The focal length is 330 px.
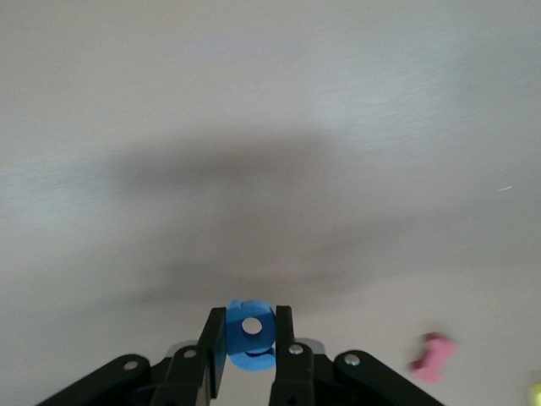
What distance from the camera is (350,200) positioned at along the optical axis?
0.648 ft

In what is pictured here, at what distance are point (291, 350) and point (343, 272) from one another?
0.326 feet

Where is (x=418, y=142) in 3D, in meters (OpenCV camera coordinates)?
(0.085, -0.036, 0.188)

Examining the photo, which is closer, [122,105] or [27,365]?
[122,105]

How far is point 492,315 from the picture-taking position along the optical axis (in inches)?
8.18

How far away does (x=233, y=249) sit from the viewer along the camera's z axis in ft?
0.68

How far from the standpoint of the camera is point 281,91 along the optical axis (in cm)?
18.7

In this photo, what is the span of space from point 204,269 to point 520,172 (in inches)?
7.84

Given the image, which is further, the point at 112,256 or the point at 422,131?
the point at 112,256

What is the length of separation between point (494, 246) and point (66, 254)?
0.897 ft

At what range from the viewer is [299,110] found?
7.43 inches

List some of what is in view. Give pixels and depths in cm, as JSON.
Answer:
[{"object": "blue letter", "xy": [250, 359], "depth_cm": 14.6}]

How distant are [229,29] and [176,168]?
0.09 metres

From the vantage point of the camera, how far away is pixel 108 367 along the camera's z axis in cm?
10.7

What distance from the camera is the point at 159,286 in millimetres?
216

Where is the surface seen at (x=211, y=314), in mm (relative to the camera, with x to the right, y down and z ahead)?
(-28, 50, 150)

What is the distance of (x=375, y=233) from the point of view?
0.660 feet

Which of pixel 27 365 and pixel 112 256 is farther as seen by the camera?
pixel 27 365
